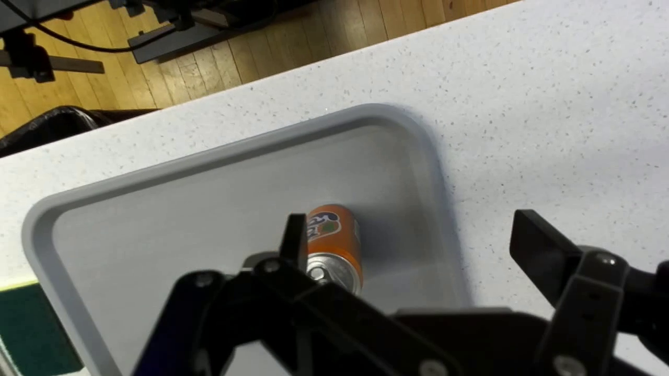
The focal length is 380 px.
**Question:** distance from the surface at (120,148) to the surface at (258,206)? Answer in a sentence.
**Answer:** The distance separating the surface at (120,148) and the surface at (258,206) is roughly 14.3 centimetres.

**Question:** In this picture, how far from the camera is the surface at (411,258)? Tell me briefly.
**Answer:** The camera depth at the surface at (411,258) is 38.5 centimetres.

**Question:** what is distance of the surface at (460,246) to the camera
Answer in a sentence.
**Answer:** The camera sees the surface at (460,246) at a depth of 38.1 centimetres.

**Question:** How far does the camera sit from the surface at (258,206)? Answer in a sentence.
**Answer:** The range from the camera to the surface at (258,206) is 37.5 centimetres.

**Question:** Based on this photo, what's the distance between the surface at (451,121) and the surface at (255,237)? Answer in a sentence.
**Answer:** Taking depth into account, the surface at (451,121) and the surface at (255,237) are 22.0 centimetres apart.

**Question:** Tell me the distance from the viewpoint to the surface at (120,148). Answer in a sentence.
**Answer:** The camera sees the surface at (120,148) at a depth of 36.6 centimetres.

